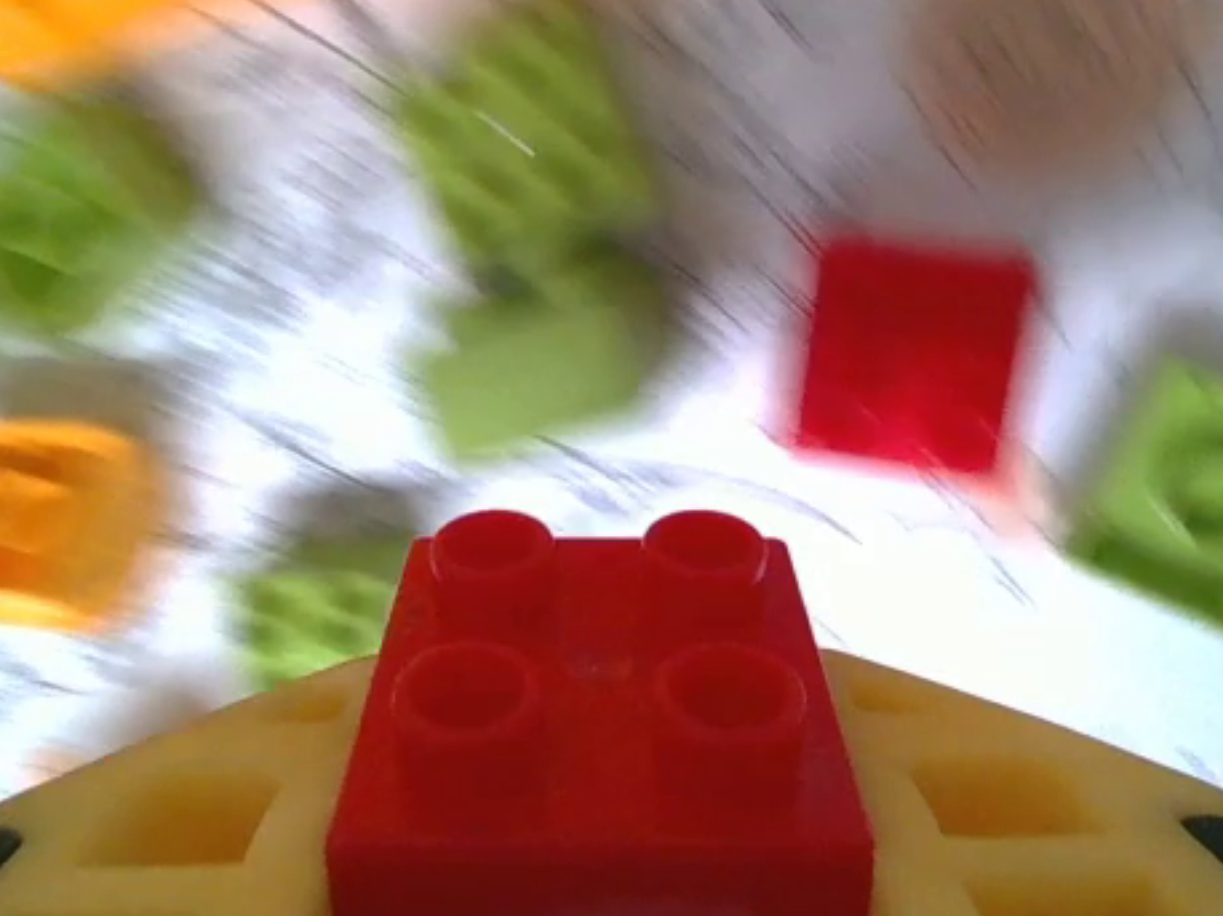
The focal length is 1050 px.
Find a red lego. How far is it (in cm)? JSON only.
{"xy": [602, 759], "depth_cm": 6.3}
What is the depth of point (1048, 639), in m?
0.16
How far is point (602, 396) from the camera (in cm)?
14.0
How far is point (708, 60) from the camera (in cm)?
15.9
